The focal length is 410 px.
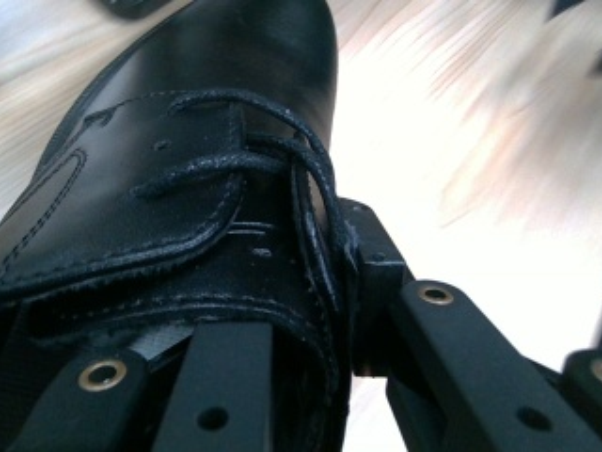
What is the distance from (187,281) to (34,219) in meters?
0.033

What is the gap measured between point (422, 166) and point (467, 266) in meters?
0.066

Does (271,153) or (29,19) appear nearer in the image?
(271,153)

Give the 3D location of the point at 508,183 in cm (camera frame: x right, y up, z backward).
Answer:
(14.1, 2.9, -28.8)

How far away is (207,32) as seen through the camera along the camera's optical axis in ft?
0.436

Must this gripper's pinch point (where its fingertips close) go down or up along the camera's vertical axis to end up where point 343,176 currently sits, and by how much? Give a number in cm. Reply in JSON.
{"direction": "up", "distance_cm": 3.1}

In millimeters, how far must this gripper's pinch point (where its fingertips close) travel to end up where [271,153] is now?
28

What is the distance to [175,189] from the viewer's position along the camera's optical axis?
0.258 feet

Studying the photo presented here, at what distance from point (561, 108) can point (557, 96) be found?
11 millimetres

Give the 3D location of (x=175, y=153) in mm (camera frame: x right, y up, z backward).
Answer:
(-27, 15, -85)

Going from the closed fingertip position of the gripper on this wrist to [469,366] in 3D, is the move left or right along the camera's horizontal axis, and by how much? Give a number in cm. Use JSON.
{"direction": "right", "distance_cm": 2.2}

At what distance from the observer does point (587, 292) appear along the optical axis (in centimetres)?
28.4

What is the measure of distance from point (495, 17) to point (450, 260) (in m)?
0.226

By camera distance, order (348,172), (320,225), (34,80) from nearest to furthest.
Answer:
(320,225)
(34,80)
(348,172)

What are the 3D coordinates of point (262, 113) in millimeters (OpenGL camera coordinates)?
(-10, 28, -102)

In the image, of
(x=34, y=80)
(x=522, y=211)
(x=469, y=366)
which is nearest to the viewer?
(x=469, y=366)

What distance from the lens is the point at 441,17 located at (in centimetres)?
31.8

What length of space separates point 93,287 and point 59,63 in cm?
17.5

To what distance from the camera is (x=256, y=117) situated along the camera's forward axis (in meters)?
0.100

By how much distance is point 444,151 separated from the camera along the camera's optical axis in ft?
0.898

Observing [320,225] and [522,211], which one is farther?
[522,211]

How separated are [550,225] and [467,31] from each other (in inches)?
6.29

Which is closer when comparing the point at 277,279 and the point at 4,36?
the point at 277,279

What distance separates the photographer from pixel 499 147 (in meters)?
0.296

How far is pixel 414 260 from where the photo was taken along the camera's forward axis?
237 mm

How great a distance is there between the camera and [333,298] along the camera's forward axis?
3.16 inches

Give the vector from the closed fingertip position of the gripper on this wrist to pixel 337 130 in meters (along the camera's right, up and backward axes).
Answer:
(0.020, 0.058, -0.133)
